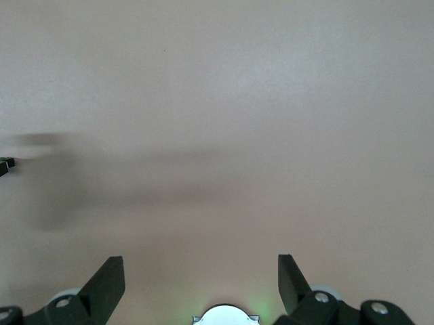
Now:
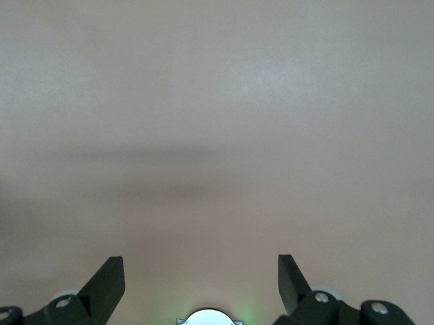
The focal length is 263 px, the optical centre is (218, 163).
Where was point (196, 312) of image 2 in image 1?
[211, 309]
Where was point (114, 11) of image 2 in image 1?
[106, 12]
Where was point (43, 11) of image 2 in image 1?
[37, 19]
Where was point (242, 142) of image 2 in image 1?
[244, 134]
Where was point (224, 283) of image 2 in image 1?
[237, 278]
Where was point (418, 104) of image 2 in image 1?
[424, 81]
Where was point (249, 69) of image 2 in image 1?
[246, 59]
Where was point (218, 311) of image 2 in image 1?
[233, 307]
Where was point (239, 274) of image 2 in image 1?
[252, 268]
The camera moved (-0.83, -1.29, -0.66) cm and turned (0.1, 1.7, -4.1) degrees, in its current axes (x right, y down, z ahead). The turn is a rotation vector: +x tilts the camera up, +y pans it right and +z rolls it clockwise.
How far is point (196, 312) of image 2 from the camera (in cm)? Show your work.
Same point in image 1: (211, 309)
Lens distortion: small
With the camera's turn undone = (211, 309) rotated by (-0.1, -1.7, 4.1) degrees = (193, 309)
Shift in x = 193 − 196 = -3 px, too small to triangulate
Depth ≈ 73.6 cm
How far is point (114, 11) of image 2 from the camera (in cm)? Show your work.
Same point in image 1: (106, 12)
Lens distortion: small
With the camera's turn undone = (106, 12) rotated by (-0.1, -1.7, 4.1) degrees = (108, 3)
Shift in y = 3 − 11 = -8 px, too small to triangulate
Depth ≈ 58.0 cm
